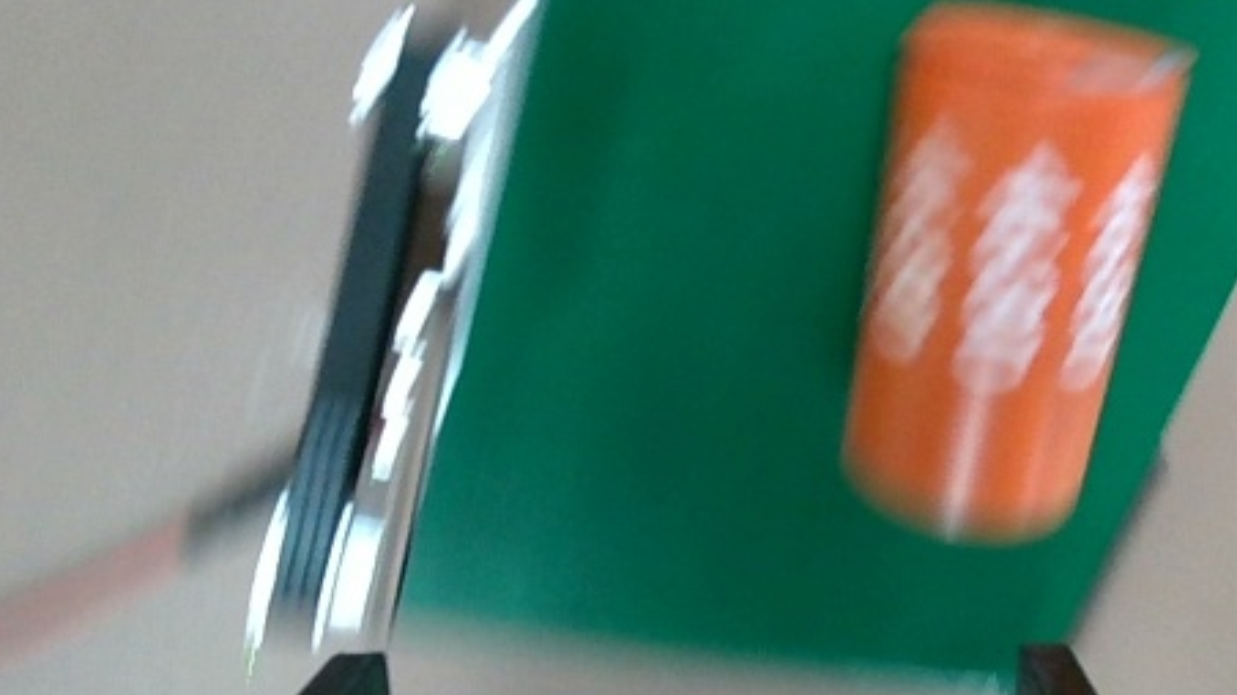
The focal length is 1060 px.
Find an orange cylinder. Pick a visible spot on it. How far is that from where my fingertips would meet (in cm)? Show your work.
Where the fingertips would meet: pixel (710, 672), depth ≈ 16.4 cm
Orange cylinder: pixel (1033, 121), depth ≈ 17.1 cm
Forward = object depth - fingertip depth = 17.1 - 16.4 = 0.7 cm
Right of the fingertips ≈ 5.2 cm
Down from the fingertips ≈ -8.6 cm
Total distance = √(forward² + right² + down²) = √(0.7² + 5.2² + (-8.6)²) = 10.1 cm
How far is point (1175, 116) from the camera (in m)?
0.198
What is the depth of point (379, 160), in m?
0.205
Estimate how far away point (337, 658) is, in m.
0.145
